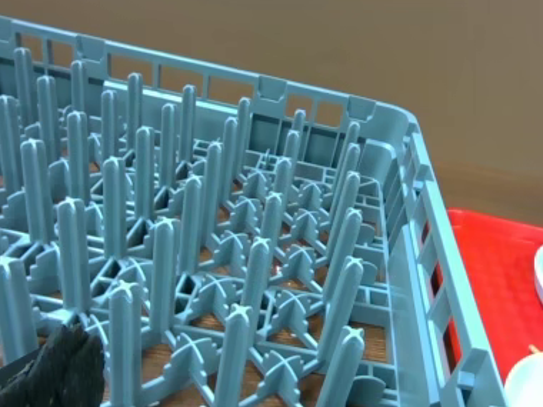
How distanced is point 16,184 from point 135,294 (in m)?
0.23

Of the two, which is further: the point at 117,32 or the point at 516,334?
the point at 117,32

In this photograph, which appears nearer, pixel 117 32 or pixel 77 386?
pixel 77 386

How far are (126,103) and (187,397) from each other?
0.31 m

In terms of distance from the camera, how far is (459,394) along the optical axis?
8.08 inches

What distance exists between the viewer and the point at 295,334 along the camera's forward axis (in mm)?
311

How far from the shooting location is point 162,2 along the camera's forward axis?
0.56m

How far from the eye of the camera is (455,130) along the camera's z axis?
602 millimetres

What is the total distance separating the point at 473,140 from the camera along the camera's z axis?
0.61 m

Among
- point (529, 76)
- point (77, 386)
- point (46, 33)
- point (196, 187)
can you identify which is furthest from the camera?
point (529, 76)

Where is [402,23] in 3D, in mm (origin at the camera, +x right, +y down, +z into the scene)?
(158, -218, 539)

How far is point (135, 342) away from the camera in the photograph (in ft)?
0.75

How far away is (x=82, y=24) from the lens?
58.3cm

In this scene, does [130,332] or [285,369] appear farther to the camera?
[285,369]

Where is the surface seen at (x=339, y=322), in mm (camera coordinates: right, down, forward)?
(40, 69, 268)

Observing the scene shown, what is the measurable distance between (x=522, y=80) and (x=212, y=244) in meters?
0.45

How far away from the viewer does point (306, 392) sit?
0.28m

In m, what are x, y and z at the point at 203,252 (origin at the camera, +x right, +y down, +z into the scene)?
(-0.053, 0.039, 0.383)

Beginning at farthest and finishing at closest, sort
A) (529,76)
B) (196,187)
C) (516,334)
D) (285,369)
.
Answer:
(529,76)
(516,334)
(196,187)
(285,369)

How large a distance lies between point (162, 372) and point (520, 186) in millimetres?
515

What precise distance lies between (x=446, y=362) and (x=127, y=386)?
0.535 ft

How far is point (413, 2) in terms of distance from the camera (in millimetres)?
525

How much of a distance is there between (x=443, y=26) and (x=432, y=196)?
31.8 cm
